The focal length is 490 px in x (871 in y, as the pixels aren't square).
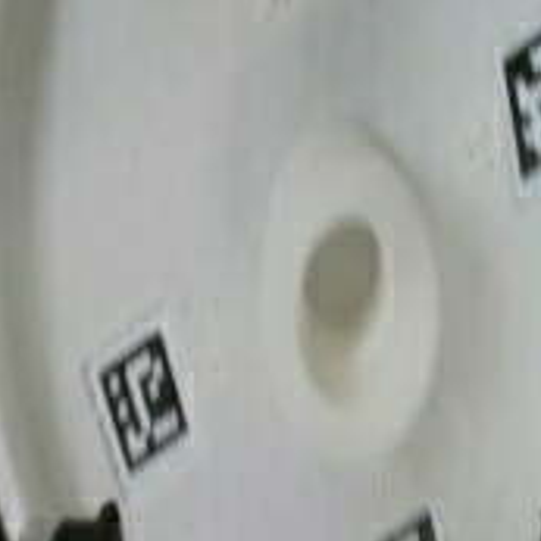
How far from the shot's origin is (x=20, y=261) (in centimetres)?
14.6

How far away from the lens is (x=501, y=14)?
0.438 ft

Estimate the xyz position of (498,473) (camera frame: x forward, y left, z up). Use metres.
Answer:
(0.152, -0.072, -0.036)

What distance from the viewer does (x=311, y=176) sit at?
0.457 feet

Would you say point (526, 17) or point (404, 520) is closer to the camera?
point (526, 17)

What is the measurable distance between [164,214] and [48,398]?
48mm

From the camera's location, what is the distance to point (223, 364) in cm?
14.9

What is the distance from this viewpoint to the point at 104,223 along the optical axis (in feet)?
0.476

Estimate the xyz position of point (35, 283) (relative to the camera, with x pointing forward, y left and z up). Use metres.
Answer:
(0.148, 0.068, -0.002)

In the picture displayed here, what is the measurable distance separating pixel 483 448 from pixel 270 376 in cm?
6.8

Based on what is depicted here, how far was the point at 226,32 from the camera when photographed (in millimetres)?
137

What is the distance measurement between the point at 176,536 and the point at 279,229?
6.4 cm

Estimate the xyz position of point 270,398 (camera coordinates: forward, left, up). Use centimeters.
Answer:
(15.0, 0.0, -2.2)

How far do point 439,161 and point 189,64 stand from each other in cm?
7.2

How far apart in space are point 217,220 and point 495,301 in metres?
0.083

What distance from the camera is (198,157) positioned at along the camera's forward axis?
141mm

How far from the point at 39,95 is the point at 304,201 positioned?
0.075 m

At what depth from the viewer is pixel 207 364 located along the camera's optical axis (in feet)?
0.490

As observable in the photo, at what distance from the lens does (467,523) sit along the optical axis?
15.5cm
